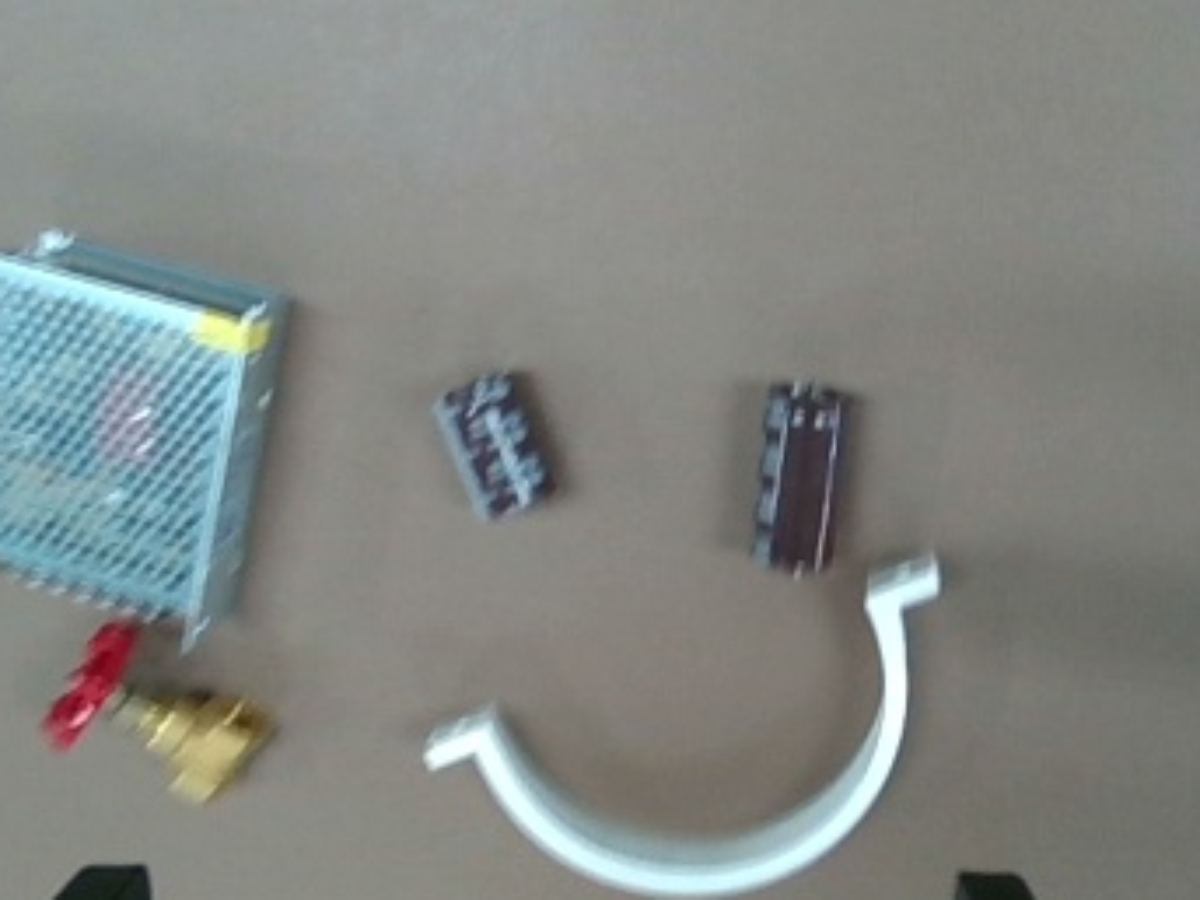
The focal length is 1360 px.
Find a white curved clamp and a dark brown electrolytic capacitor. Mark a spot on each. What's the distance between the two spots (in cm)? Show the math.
White curved clamp: at (631, 856), depth: about 51.2 cm
Dark brown electrolytic capacitor: at (802, 467), depth: about 46.6 cm
Gap in the image plane: about 15.9 cm
Depth gap = 51.2 - 46.6 = 4.6 cm
Total distance = sqrt(gap in the image plane^2 + depth gap^2) = sqrt(15.9^2 + 4.6^2) = 16.6 cm
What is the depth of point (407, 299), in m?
0.49
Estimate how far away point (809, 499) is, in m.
0.47
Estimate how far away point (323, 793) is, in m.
0.54
